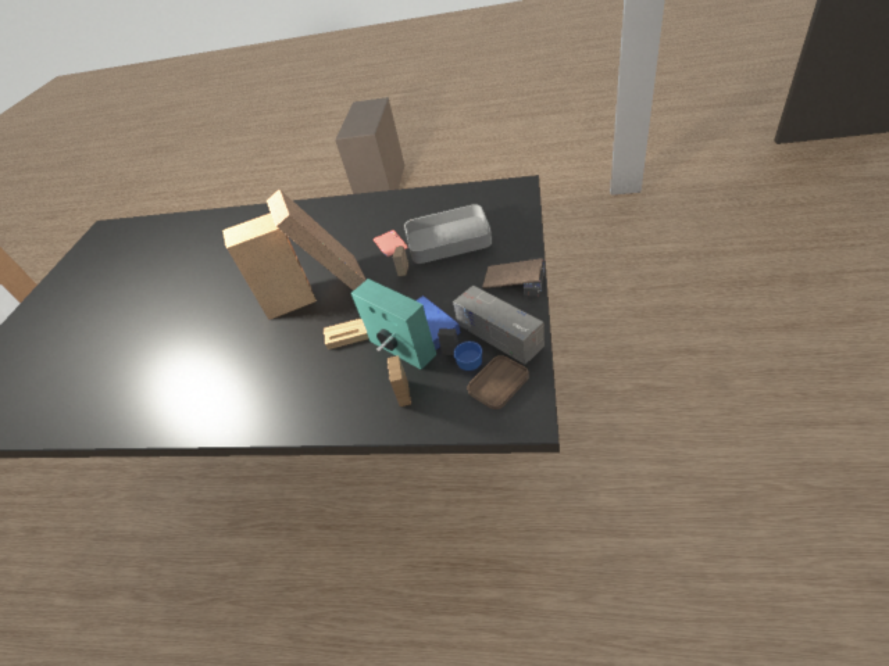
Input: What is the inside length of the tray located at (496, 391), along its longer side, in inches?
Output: 3.6 inches
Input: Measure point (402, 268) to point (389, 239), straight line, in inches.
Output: 5.9 inches
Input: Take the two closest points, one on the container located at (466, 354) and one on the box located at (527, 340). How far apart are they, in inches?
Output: 1.1 inches
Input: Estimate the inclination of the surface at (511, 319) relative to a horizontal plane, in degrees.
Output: 0°
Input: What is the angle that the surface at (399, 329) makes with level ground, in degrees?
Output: 87°
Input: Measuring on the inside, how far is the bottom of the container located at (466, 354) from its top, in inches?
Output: 0.8 inches
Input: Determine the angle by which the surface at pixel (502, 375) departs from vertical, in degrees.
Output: 90°
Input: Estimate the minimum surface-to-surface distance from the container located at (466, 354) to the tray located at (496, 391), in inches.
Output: 0.6 inches
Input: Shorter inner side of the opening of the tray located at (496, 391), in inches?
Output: 2.7 inches
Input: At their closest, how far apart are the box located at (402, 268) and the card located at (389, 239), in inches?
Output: 1.9 inches
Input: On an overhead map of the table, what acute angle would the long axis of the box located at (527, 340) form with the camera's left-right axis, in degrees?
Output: 45°
